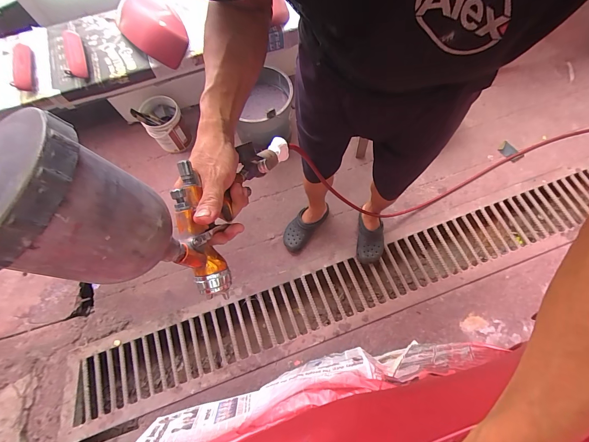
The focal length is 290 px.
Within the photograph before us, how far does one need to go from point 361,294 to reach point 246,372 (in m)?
0.56

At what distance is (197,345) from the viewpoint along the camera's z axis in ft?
3.95

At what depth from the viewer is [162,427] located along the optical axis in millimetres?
726

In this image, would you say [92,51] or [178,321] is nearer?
[92,51]

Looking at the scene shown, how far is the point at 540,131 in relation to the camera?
4.719 feet

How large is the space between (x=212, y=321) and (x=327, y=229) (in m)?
0.64

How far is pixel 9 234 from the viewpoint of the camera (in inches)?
5.96

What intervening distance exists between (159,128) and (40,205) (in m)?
1.33

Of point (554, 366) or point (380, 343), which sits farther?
point (380, 343)

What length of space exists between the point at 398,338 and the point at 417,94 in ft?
3.13

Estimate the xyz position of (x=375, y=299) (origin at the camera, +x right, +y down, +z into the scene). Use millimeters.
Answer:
(347, 336, 1225)

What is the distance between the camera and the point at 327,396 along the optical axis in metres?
0.60

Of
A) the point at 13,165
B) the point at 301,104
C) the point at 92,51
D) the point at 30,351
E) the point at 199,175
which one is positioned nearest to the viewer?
the point at 13,165

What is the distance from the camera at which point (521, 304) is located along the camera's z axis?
1149 millimetres

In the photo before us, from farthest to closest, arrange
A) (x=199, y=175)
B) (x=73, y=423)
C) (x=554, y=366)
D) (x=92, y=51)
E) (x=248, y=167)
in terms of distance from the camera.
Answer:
(x=73, y=423) > (x=92, y=51) > (x=248, y=167) > (x=199, y=175) > (x=554, y=366)

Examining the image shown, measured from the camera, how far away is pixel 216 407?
78.6 cm

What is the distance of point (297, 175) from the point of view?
1.43 metres

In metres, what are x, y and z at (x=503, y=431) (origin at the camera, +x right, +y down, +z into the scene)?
(0.155, 0.156, 0.207)

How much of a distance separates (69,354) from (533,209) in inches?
83.03

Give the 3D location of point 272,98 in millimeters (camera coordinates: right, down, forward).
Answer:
(-97, -552, 1337)

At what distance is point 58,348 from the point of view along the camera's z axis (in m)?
1.22

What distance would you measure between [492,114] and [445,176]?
466 millimetres

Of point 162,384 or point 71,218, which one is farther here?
point 162,384
